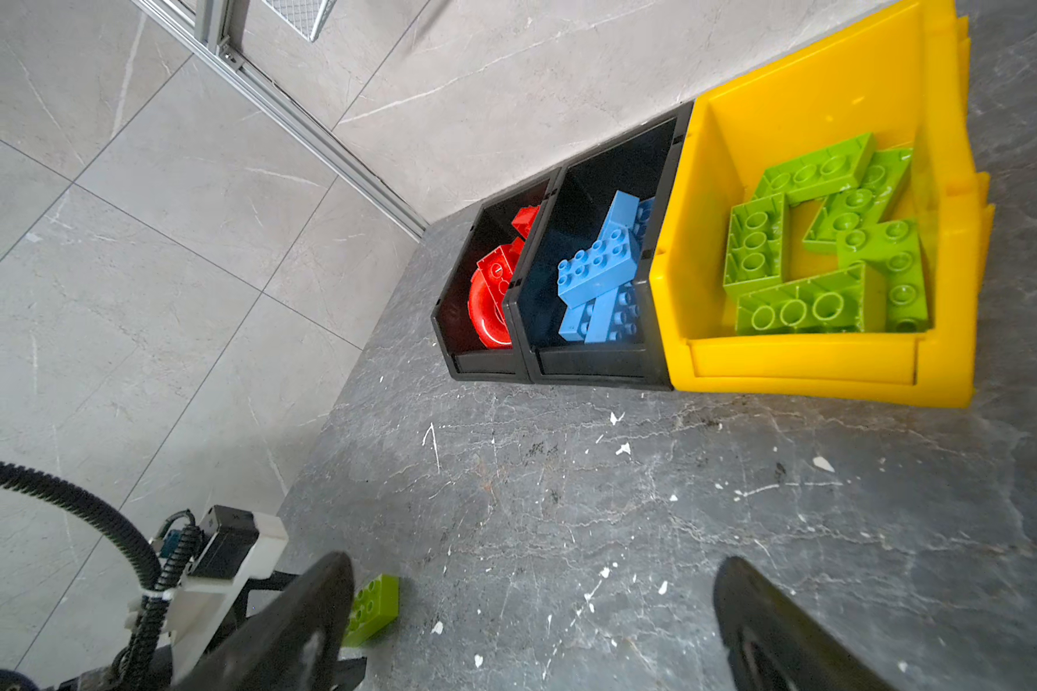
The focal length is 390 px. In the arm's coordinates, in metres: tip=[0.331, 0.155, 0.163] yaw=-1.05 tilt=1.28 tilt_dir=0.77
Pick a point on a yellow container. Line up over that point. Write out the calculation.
Yellow container: pixel (882, 78)
Spot straight below the gripper: (731, 641)
Offset right in the picture: about 0.174 m
Offset up in the picture: about 0.216 m
Picture right, in the arm's axes = (cos(yaw), sin(yaw)) = (cos(-1.05), sin(-1.05)) = (0.498, -0.867)
Picture up, in the arm's axes = (-sin(yaw), cos(yaw)) = (0.867, 0.498)
Move = offset right * picture right + offset up * picture up = 0.174 * (0.498, -0.867) + 0.216 * (0.867, 0.498) = (0.274, -0.043) m
Target = tip + move = (0.331, 0.155) + (0.274, -0.043) = (0.605, 0.112) m
Length of the move = sqrt(0.274^2 + (-0.043)^2) = 0.277 m
Lined up already (within 0.02 m)? 0.277 >= 0.02, so no
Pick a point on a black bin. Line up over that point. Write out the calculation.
Black bin: pixel (634, 166)
Spot straight below the gripper: (731, 641)
Offset right in the picture: about 0.042 m (as if seen from straight overhead; perspective puts the point's pixel left of the landing spot)
Offset up in the picture: about 0.286 m
Picture right, in the arm's axes = (cos(yaw), sin(yaw)) = (cos(-1.05), sin(-1.05)) = (0.498, -0.867)
Picture up, in the arm's axes = (-sin(yaw), cos(yaw)) = (0.867, 0.498)
Move = offset right * picture right + offset up * picture up = 0.042 * (0.498, -0.867) + 0.286 * (0.867, 0.498) = (0.269, 0.106) m
Target = tip + move = (0.331, 0.155) + (0.269, 0.106) = (0.600, 0.261) m
Length of the move = sqrt(0.269^2 + 0.106^2) = 0.289 m
Lined up already (within 0.02 m)? 0.289 >= 0.02, so no
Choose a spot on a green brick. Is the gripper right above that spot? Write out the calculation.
Green brick: pixel (835, 301)
Spot straight below the gripper: (731, 641)
Offset right in the picture: about 0.102 m
Offset up in the picture: about 0.115 m
Picture right, in the arm's axes = (cos(yaw), sin(yaw)) = (cos(-1.05), sin(-1.05)) = (0.498, -0.867)
Picture up, in the arm's axes = (-sin(yaw), cos(yaw)) = (0.867, 0.498)
Move = offset right * picture right + offset up * picture up = 0.102 * (0.498, -0.867) + 0.115 * (0.867, 0.498) = (0.151, -0.031) m
Target = tip + move = (0.331, 0.155) + (0.151, -0.031) = (0.482, 0.124) m
Length of the move = sqrt(0.151^2 + (-0.031)^2) = 0.154 m
Lined up (within 0.02 m)? 0.154 >= 0.02, so no
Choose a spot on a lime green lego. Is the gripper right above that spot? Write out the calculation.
Lime green lego: pixel (827, 170)
Spot straight below the gripper: (731, 641)
Offset right in the picture: about 0.140 m
Offset up in the picture: about 0.209 m
Picture right, in the arm's axes = (cos(yaw), sin(yaw)) = (cos(-1.05), sin(-1.05)) = (0.498, -0.867)
Picture up, in the arm's axes = (-sin(yaw), cos(yaw)) = (0.867, 0.498)
Move = offset right * picture right + offset up * picture up = 0.140 * (0.498, -0.867) + 0.209 * (0.867, 0.498) = (0.251, -0.017) m
Target = tip + move = (0.331, 0.155) + (0.251, -0.017) = (0.582, 0.138) m
Length of the move = sqrt(0.251^2 + (-0.017)^2) = 0.252 m
Lined up (within 0.02 m)? 0.252 >= 0.02, so no
